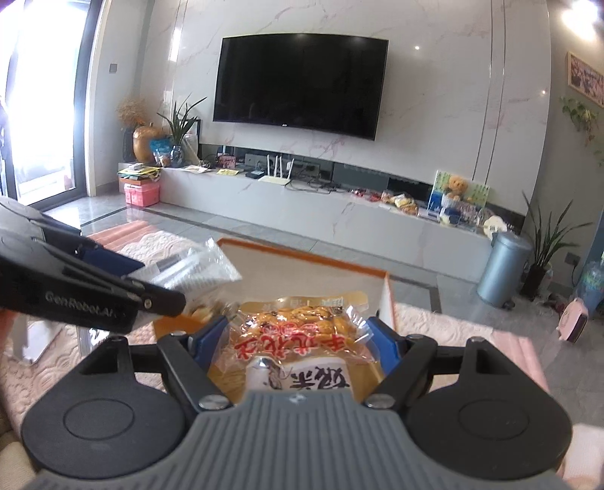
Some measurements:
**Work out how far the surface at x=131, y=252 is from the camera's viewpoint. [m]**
0.614 m

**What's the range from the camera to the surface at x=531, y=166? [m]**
1.325 m

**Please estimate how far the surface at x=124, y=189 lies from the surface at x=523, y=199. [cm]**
318.2 cm

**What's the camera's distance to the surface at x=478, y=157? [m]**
1.460 m

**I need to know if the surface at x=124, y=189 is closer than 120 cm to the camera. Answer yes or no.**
No

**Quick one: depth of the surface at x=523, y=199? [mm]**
1433 mm

